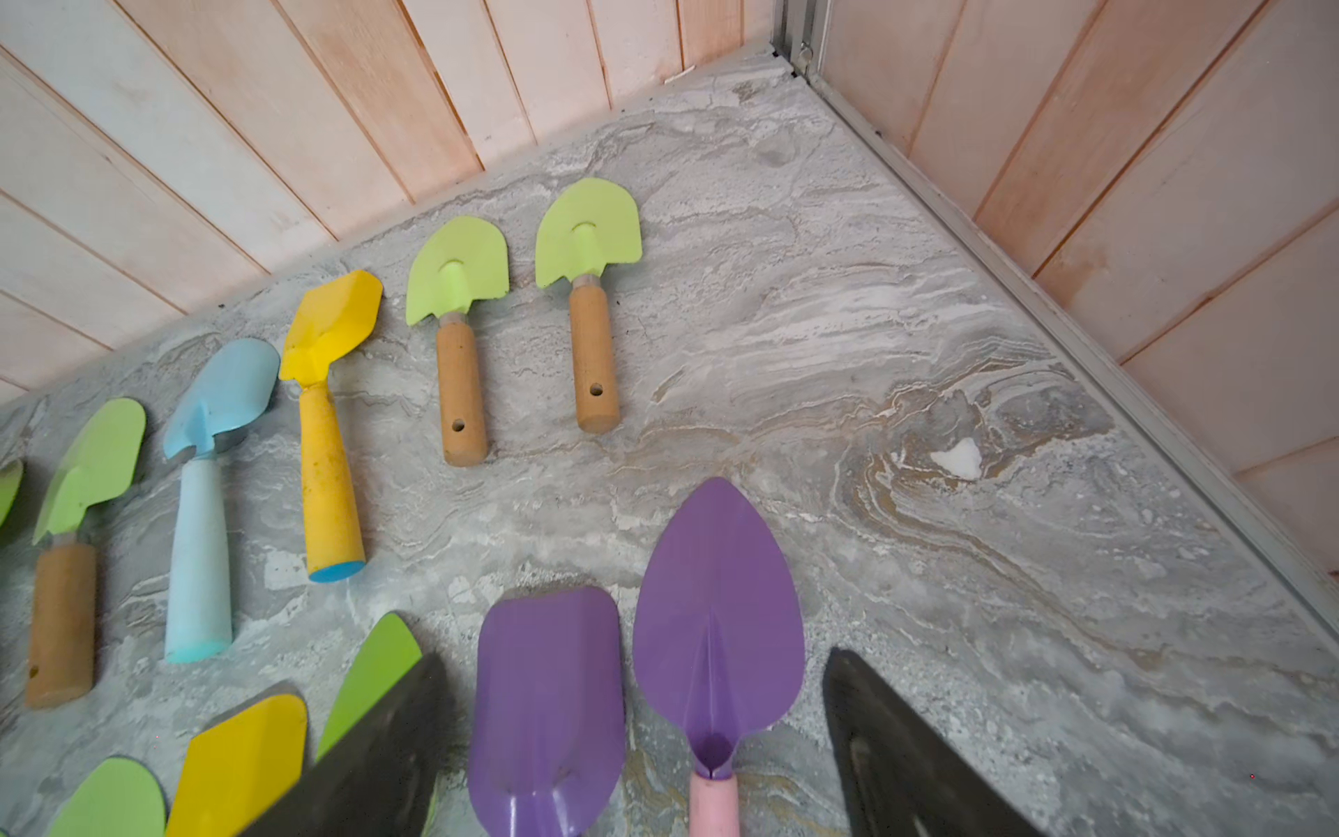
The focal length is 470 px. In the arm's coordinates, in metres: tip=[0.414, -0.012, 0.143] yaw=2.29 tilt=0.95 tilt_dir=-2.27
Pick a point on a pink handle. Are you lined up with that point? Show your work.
Pink handle: at (715, 810)
Spot straight below the gripper: (698, 675)
Error right in the picture ≈ 0.004 m
Error up in the picture ≈ -0.042 m
Picture right, in the arm's axes = (cos(yaw), sin(yaw)) = (cos(2.29), sin(2.29)) = (-0.659, 0.752)
Picture up, in the arm's axes = (-sin(yaw), cos(yaw)) = (-0.752, -0.659)
Move = error right × picture right + error up × picture up = 0.004 × (-0.659, 0.752) + (-0.042) × (-0.752, -0.659) = (0.029, 0.031) m
New position = tip + move = (0.414, -0.012) + (0.029, 0.031) = (0.443, 0.019) m
Distance to move = √(0.029² + 0.031²) = 0.042 m
Lined up (within 0.02 m)? 0.042 ≥ 0.02, so no
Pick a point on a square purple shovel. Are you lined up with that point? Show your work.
Square purple shovel: at (547, 696)
Spot straight below the gripper: (698, 675)
Error right in the picture ≈ -0.066 m
Error up in the picture ≈ -0.009 m
Picture right, in the arm's axes = (cos(yaw), sin(yaw)) = (cos(2.29), sin(2.29)) = (-0.659, 0.752)
Picture up, in the arm's axes = (-sin(yaw), cos(yaw)) = (-0.752, -0.659)
Move = error right × picture right + error up × picture up = -0.066 × (-0.659, 0.752) + (-0.009) × (-0.752, -0.659) = (0.050, -0.044) m
New position = tip + move = (0.414, -0.012) + (0.050, -0.044) = (0.464, -0.056) m
Distance to move = √(0.050² + (-0.044)²) = 0.067 m
Lined up (within 0.02 m)? 0.067 ≥ 0.02, so no
